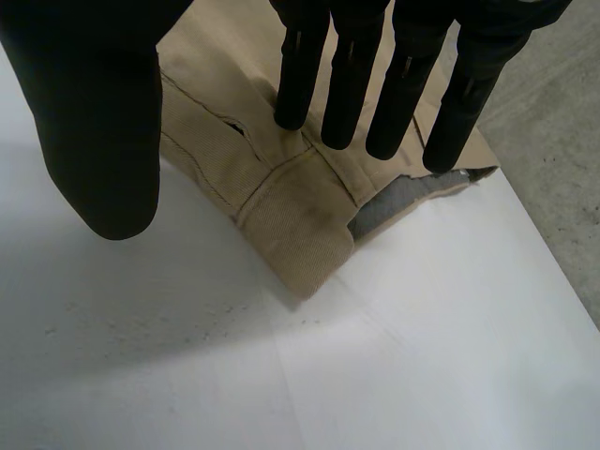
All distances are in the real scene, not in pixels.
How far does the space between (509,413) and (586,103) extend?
485 mm

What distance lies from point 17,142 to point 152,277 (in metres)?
0.054

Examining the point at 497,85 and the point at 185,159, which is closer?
the point at 185,159

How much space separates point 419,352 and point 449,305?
0.177 feet

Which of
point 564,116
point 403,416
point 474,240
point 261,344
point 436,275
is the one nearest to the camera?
point 261,344

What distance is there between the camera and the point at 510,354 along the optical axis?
0.247 m

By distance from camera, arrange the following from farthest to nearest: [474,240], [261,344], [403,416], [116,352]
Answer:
1. [474,240]
2. [403,416]
3. [261,344]
4. [116,352]

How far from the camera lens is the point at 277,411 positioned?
11.6 centimetres

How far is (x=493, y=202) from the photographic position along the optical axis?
0.433 m

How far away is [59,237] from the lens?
0.327ft

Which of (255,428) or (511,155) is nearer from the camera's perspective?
(255,428)

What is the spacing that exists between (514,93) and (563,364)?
42.4 cm

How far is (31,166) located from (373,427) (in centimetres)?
14.5

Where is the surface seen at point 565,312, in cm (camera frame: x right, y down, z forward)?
(29.8, 10.0, 40.4)

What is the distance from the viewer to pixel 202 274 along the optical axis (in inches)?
4.82

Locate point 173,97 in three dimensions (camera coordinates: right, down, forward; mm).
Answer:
(-47, -48, 142)

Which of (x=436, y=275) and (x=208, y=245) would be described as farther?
(x=436, y=275)

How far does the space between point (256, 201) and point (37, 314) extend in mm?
78

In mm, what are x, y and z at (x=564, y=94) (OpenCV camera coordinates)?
(382, -182, 521)

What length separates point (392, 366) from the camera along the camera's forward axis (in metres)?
0.163

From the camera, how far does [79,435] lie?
0.272 ft

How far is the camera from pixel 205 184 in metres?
0.140

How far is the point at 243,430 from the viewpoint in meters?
0.106
